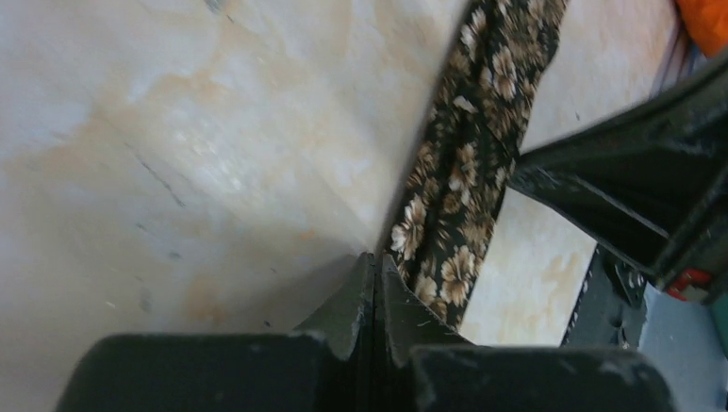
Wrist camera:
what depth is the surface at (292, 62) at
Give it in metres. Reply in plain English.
About 0.13 m.

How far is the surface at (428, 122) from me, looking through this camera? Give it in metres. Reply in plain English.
I'd estimate 0.17 m.

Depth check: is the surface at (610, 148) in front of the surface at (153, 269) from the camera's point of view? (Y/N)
N

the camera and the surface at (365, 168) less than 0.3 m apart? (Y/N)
Y

